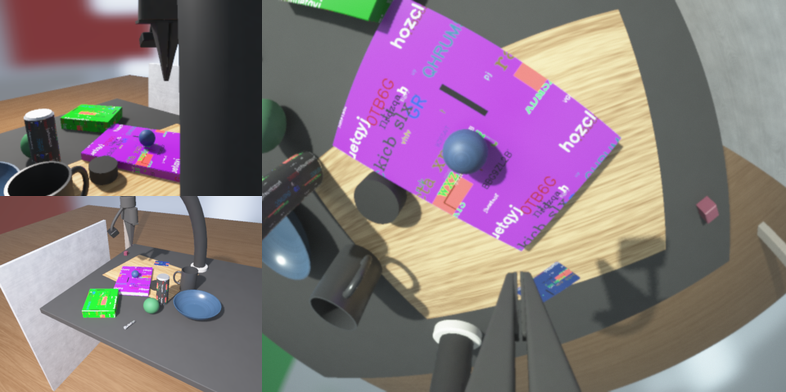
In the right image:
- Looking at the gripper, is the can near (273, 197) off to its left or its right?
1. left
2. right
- 1
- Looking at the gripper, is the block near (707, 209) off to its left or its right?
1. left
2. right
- 2
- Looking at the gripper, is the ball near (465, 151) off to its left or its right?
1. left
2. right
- 1
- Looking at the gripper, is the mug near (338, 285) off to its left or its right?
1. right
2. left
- 2
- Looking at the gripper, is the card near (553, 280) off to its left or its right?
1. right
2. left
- 1
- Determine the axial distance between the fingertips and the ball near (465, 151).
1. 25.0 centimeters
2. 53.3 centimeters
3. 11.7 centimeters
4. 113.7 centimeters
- 3
